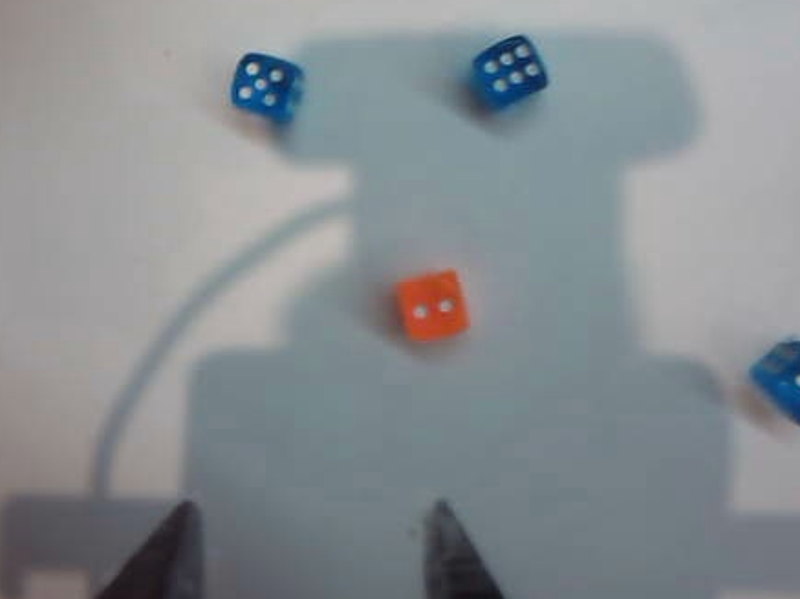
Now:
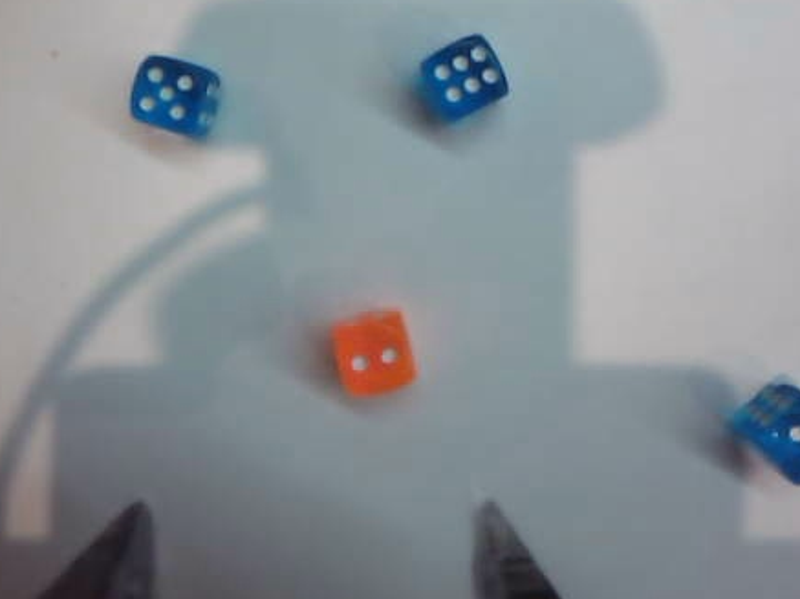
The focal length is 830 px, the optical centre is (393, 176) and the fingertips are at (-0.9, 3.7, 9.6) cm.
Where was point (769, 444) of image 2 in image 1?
[778, 391]
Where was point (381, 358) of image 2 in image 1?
[439, 308]
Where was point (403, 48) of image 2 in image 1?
[459, 50]
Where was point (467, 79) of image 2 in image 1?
[512, 73]
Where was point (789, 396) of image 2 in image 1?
[798, 350]
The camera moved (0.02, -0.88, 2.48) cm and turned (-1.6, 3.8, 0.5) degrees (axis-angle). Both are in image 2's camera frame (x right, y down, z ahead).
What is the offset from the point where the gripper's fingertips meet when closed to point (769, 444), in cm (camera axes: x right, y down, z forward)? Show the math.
Same point in image 1: (778, 391)
Lens distortion: small
Without the rotation = (778, 391) rotated by (1.6, -3.8, -0.5) degrees = (712, 358)
Shift in y = 358 - 444 = -86 px
Pixels from centre = 358 - 176 = 182 px
Depth = (focal length * move down - pixels from centre * move ahead) / shift = (830 * (-0.88) - 182 * 2.48) / (-86) = (-730.4 - 451.36) / (-86) = -1181.76 / (-86) = 13.7 cm
Right of the camera = (x - centre x) * depth / focal length = (769 - 393) * 13.7 / 830 = 6.2 cm
Down from the camera = (y - centre y) * depth / focal length = (444 - 176) * 13.7 / 830 = 4.4 cm
From the fingertips = (right, down, depth) - fingertips = (6.2, 4.4, 13.7) - (-0.9, 3.7, 9.6) = (7.1, 0.7, 4.1) cm
Between the fingers? no
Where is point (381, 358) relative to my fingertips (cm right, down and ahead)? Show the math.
Same point in image 1: (439, 308)
Lens distortion: small
Without the rotation = (439, 308) rotated by (1.6, -3.8, -0.5) degrees = (385, 284)
Shift in y = 284 - 358 = -74 px
Pixels from centre = 284 - 176 = 108 px
Depth = (focal length * move down - pixels from centre * move ahead) / shift = (830 * (-0.88) - 108 * 2.48) / (-74) = (-730.4 - 267.84) / (-74) = -998.24 / (-74) = 13.5 cm
Right of the camera = (x - centre x) * depth / focal length = (381 - 393) * 13.5 / 830 = -0.2 cm
Down from the camera = (y - centre y) * depth / focal length = (358 - 176) * 13.5 / 830 = 3.0 cm
From the fingertips = (right, down, depth) - fingertips = (-0.2, 3.0, 13.5) - (-0.9, 3.7, 9.6) = (0.7, -0.7, 3.9) cm
Between the fingers? no
